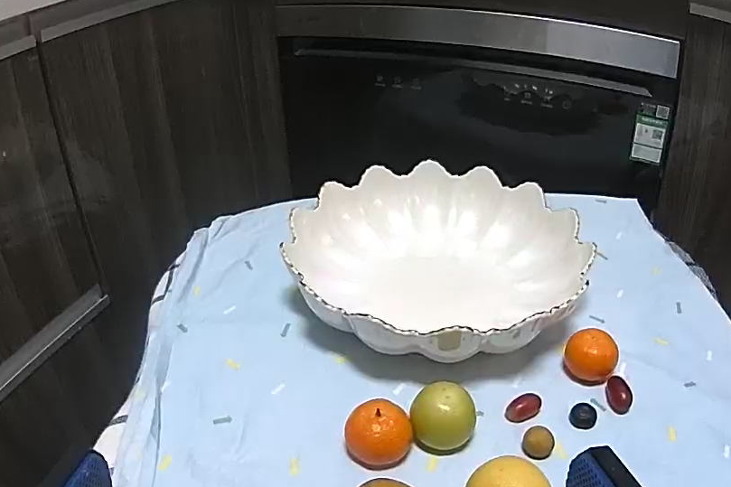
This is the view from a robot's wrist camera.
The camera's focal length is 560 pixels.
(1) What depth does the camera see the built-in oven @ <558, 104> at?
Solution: 66.9cm.
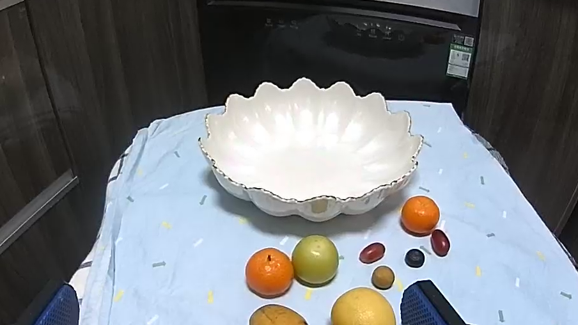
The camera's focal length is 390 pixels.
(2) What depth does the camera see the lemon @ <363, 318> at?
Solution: 28.9cm.
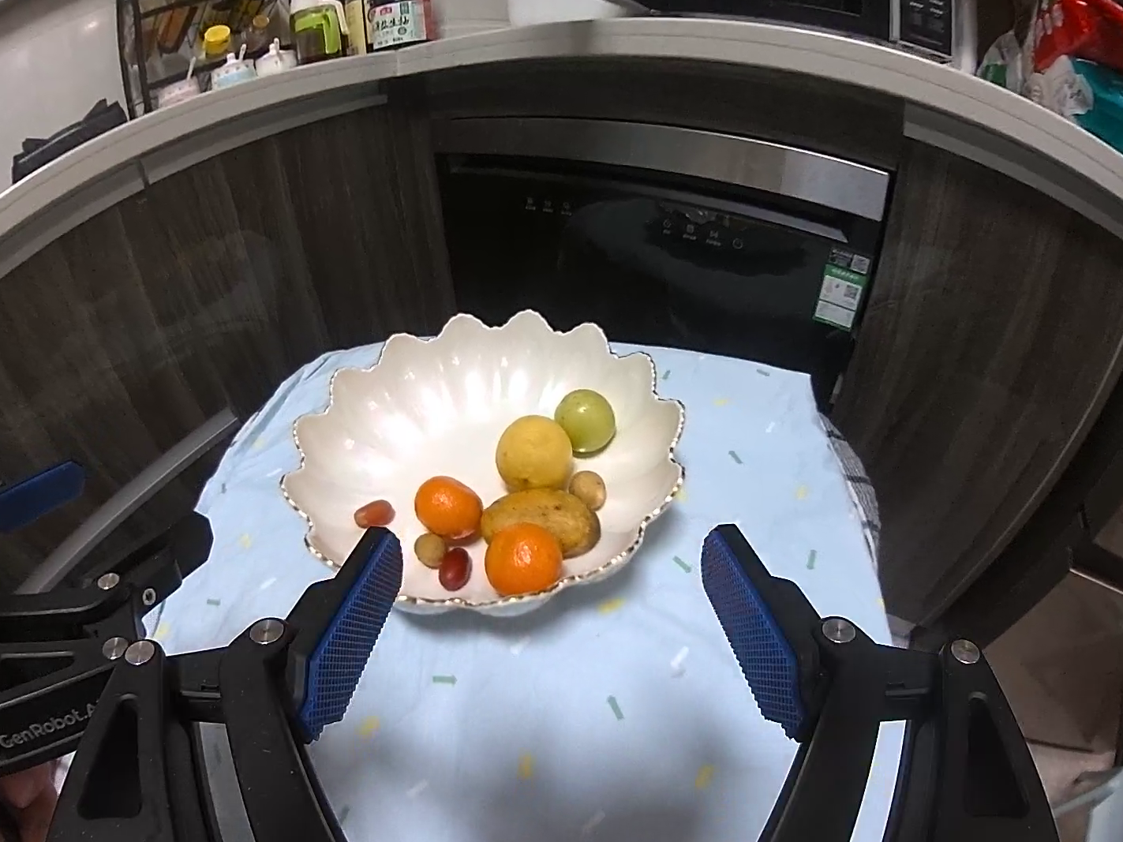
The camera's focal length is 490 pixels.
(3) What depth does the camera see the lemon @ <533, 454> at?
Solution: 32.3cm.
